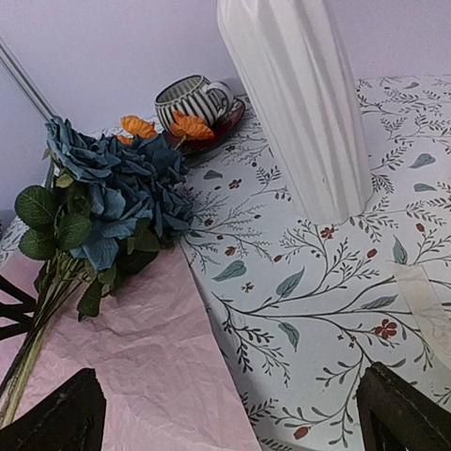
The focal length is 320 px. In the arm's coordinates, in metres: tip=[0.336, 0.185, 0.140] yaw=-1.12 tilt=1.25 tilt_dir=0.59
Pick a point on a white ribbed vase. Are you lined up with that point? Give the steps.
White ribbed vase: at (285, 46)
Spot straight below the gripper: (310, 429)
Error right in the image ≈ 0.058 m (as if seen from straight overhead; perspective puts the point's pixel left of the landing spot)
Error up in the image ≈ 0.168 m
Image right, in the arm's axes = (cos(yaw), sin(yaw)) = (cos(-1.12), sin(-1.12)) = (0.436, -0.900)
Image up, in the arm's axes = (-sin(yaw), cos(yaw)) = (0.900, 0.436)
Move = error right × image right + error up × image up = 0.058 × (0.436, -0.900) + 0.168 × (0.900, 0.436) = (0.176, 0.021) m
New position = tip + move = (0.336, 0.185) + (0.176, 0.021) = (0.512, 0.206) m
Length of the move = √(0.176² + 0.021²) = 0.177 m
Lined up (within 0.02 m)? 0.177 ≥ 0.02, so no
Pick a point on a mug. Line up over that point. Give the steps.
Mug: at (193, 96)
Spot straight below the gripper: (310, 429)
Error right in the image ≈ -0.069 m
Error up in the image ≈ 0.404 m
Image right, in the arm's axes = (cos(yaw), sin(yaw)) = (cos(-1.12), sin(-1.12)) = (0.436, -0.900)
Image up, in the arm's axes = (-sin(yaw), cos(yaw)) = (0.900, 0.436)
Move = error right × image right + error up × image up = -0.069 × (0.436, -0.900) + 0.404 × (0.900, 0.436) = (0.334, 0.238) m
New position = tip + move = (0.336, 0.185) + (0.334, 0.238) = (0.670, 0.423) m
Length of the move = √(0.334² + 0.238²) = 0.410 m
Lined up before moving (within 0.02 m)? 0.410 ≥ 0.02, so no
